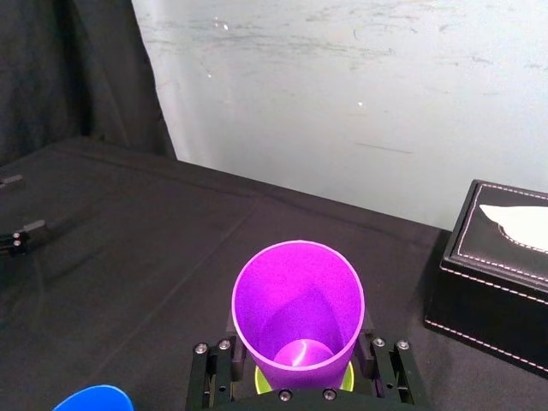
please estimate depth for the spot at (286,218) 477 mm
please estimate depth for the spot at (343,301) 174 mm
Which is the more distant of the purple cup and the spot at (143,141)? the spot at (143,141)
